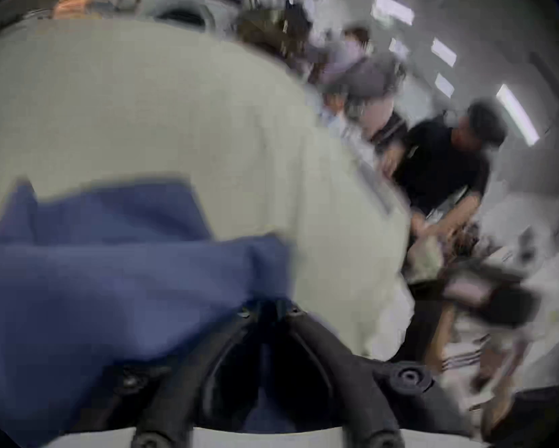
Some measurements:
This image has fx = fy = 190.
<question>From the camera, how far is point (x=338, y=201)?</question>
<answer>Roughly 10.5 in.</answer>
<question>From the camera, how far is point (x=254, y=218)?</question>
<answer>Roughly 6.1 in.</answer>
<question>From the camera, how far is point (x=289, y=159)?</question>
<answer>Roughly 9.2 in.</answer>
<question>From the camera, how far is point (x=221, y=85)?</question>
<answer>Roughly 9.4 in.</answer>
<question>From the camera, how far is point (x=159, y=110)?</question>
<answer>Roughly 5.5 in.</answer>
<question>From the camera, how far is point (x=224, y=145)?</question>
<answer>Roughly 6.7 in.</answer>
